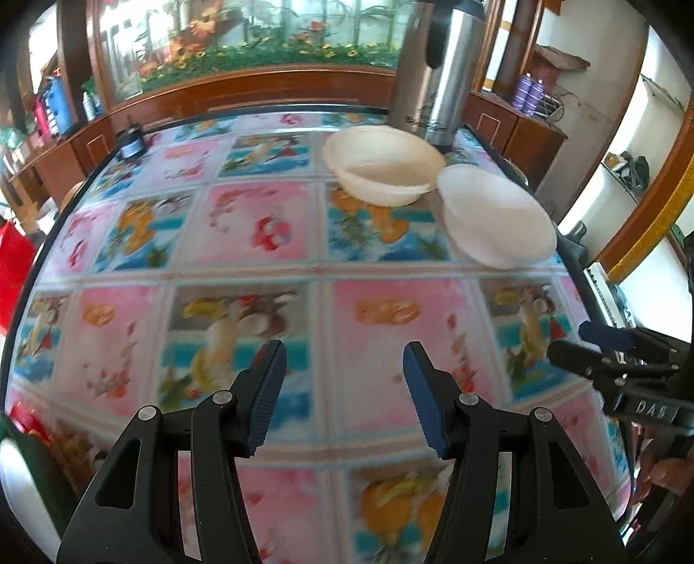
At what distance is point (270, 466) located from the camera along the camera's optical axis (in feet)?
0.478

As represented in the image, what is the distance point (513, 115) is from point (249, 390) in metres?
1.453

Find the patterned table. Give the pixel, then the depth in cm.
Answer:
(269, 226), 26.3 cm

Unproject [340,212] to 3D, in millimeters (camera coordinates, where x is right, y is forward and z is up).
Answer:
(-3, 282, 78)

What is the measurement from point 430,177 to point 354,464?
0.298 meters

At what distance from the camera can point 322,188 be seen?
305mm

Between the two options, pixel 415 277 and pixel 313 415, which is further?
pixel 415 277

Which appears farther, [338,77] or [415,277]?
[338,77]

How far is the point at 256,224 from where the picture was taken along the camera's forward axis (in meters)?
0.263

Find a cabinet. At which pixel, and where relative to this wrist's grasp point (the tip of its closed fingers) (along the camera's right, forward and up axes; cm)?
(243, 86), offset (-41.8, 70.8, 86.0)

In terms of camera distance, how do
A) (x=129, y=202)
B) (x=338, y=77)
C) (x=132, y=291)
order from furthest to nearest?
(x=338, y=77) > (x=129, y=202) > (x=132, y=291)

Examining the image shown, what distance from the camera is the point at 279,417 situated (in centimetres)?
16.7

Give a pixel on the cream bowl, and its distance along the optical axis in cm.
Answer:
[381, 162], 33.9 cm

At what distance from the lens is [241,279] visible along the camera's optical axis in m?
0.225

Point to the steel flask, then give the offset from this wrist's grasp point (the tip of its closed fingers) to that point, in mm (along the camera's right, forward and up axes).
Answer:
(451, 74), offset (157, 146, 339)

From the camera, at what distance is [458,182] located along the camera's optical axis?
0.881ft

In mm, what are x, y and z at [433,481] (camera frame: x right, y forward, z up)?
(65, 146, -141)

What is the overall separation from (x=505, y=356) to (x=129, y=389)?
0.328 meters

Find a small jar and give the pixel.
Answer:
[131,139]

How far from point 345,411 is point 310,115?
0.487 metres

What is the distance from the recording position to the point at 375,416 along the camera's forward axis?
17.2 centimetres

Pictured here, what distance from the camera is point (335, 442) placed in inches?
6.31
